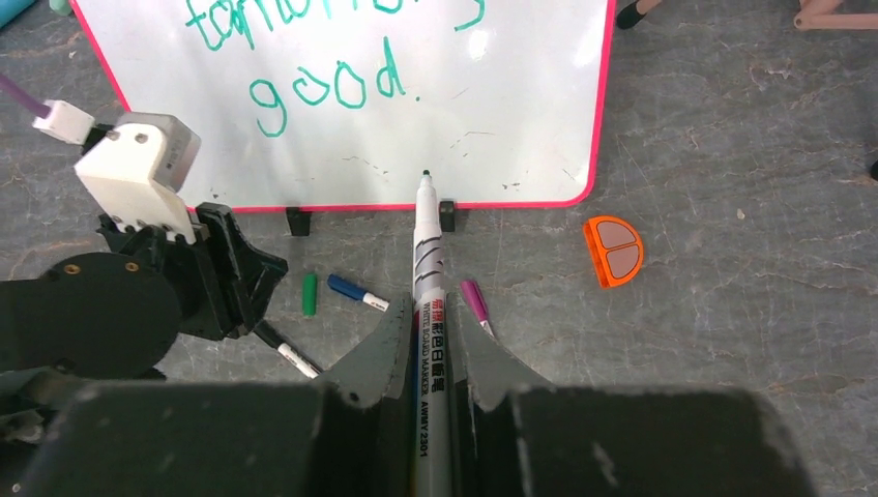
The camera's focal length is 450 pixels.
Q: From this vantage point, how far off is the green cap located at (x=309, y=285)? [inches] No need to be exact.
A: approx. 18 inches
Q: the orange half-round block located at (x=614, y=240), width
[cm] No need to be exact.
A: approx. 4 centimeters
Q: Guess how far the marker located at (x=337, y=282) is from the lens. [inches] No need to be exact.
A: approx. 17 inches
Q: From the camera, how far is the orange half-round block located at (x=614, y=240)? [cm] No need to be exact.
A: approx. 39 centimeters
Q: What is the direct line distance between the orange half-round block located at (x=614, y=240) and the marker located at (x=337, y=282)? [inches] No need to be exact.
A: approx. 10 inches
